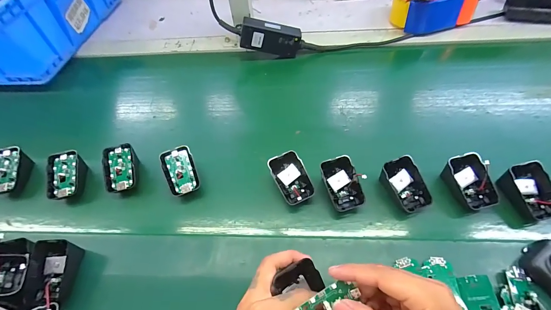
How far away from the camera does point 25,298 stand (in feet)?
1.008

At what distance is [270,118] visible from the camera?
0.579m

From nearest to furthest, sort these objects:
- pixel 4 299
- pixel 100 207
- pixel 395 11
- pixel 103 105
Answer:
pixel 4 299
pixel 100 207
pixel 395 11
pixel 103 105

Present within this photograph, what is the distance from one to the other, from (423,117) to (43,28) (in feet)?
2.435

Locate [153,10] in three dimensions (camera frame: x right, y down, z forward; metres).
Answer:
(-0.332, -0.395, 0.747)

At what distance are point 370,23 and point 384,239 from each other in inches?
19.55

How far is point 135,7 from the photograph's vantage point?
758mm

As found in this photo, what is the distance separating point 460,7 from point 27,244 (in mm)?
790

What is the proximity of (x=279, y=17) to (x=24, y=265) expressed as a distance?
2.134ft

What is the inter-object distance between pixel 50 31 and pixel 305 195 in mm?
618

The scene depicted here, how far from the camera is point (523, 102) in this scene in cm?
45.7

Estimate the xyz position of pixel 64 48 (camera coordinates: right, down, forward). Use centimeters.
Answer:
(-46.0, -23.2, 59.8)

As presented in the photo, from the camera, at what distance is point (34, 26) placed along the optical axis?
20.83 inches

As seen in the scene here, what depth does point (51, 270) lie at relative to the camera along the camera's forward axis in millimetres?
328

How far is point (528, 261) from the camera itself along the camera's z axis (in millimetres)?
305

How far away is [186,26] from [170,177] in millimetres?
456

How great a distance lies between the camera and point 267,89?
578mm

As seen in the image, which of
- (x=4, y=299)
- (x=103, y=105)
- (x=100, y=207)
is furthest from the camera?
(x=103, y=105)

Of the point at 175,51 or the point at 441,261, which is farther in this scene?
the point at 175,51

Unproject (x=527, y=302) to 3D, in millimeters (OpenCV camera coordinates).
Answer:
(260, 153, 283)

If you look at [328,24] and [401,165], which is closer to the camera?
[401,165]

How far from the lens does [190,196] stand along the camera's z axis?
40.8 centimetres

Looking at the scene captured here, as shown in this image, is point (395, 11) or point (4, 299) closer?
point (4, 299)
